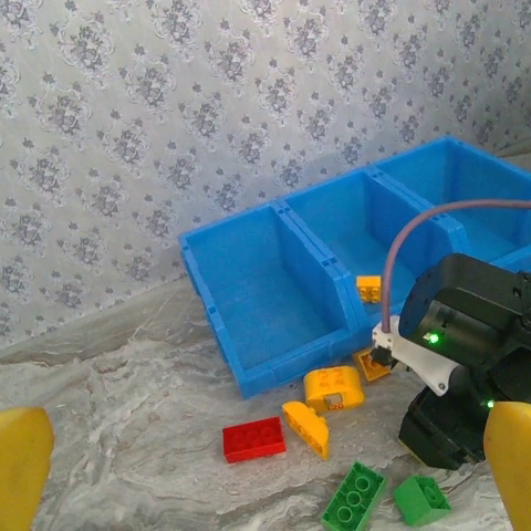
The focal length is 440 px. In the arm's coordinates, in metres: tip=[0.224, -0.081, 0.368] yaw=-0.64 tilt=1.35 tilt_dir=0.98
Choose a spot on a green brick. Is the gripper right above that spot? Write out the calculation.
Green brick: at (356, 498)
Where the gripper would land: below the image
Gap right in the image ~ 0.021 m
Gap up in the image ~ 0.129 m
Image right, in the arm's axes = (cos(yaw), sin(yaw)) = (cos(-0.64), sin(-0.64)) = (0.802, -0.597)
Image up, in the arm's axes = (-sin(yaw), cos(yaw)) = (0.597, 0.802)
Move = gap right * image right + gap up * image up = 0.021 * (0.802, -0.597) + 0.129 * (0.597, 0.802) = (0.094, 0.091) m
Goal = tip + move = (0.224, -0.081) + (0.094, 0.091) = (0.318, 0.010) m
Distance to move = sqrt(0.094**2 + 0.091**2) = 0.131 m
Lined up (within 0.02 m)? 0.131 >= 0.02, so no
